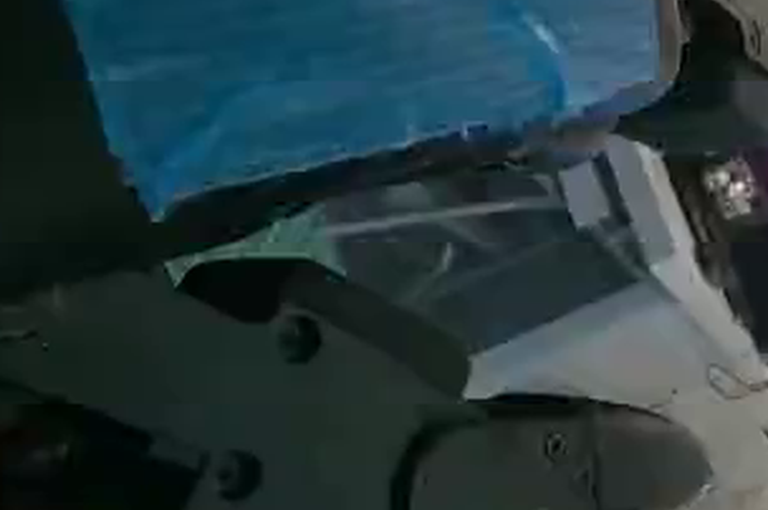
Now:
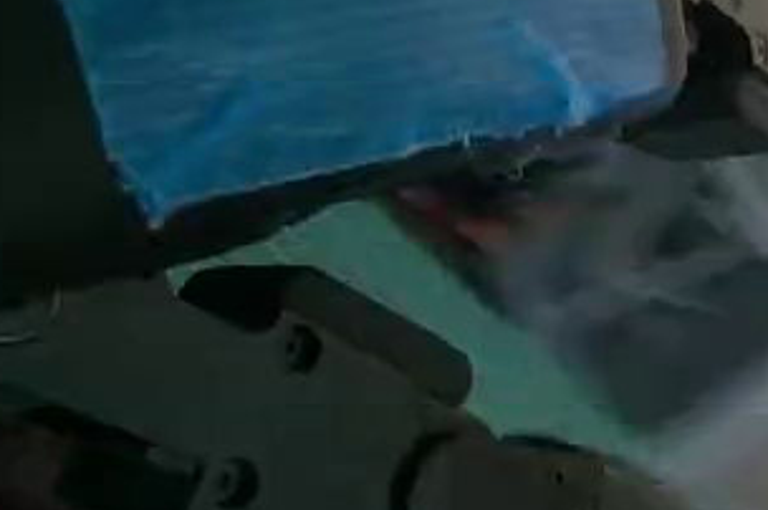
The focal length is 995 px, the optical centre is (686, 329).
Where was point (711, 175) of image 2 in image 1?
hidden
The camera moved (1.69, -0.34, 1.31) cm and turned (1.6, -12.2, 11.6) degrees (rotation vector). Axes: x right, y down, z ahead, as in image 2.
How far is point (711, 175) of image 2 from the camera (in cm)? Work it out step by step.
Same point in image 1: hidden, so can't triangulate
Depth ≈ 188.1 cm
